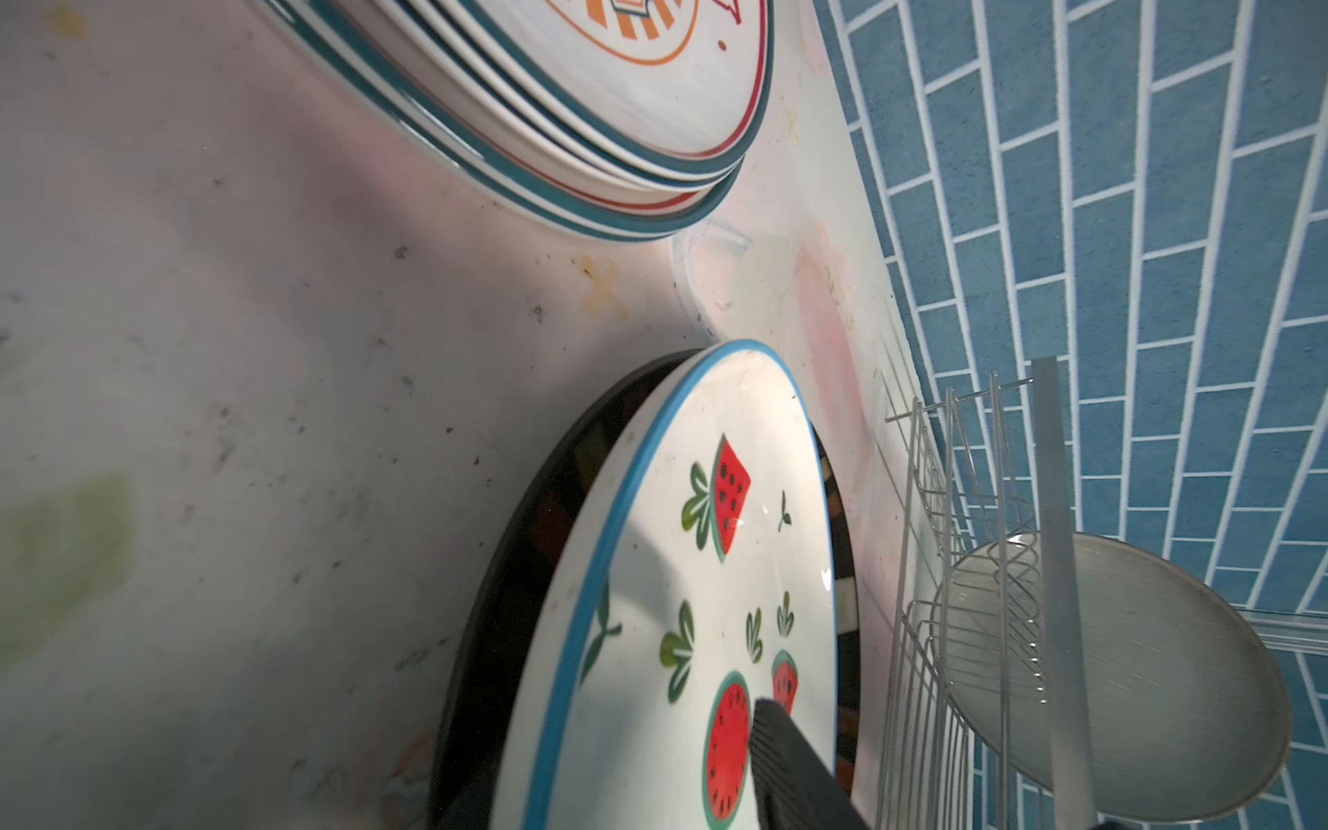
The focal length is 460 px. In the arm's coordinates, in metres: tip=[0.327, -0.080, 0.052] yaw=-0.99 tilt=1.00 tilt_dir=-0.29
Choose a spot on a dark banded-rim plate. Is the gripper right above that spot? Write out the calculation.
Dark banded-rim plate: pixel (517, 575)
Where the gripper would land: (591, 705)
Offset right in the picture ≈ -0.018 m
Offset up in the picture ≈ 0.027 m
Picture right, in the arm's axes = (cos(yaw), sin(yaw)) = (cos(-0.99), sin(-0.99)) = (0.549, -0.836)
Picture up, in the arm's axes = (-sin(yaw), cos(yaw)) = (0.836, 0.549)
Move = offset right × picture right + offset up × picture up = -0.018 × (0.549, -0.836) + 0.027 × (0.836, 0.549) = (0.013, 0.030) m
Goal = tip + move = (0.327, -0.080) + (0.013, 0.030) = (0.340, -0.050) m
Length of the move = √(0.013² + 0.030²) = 0.033 m
Lined up (within 0.02 m)? 0.033 ≥ 0.02, so no
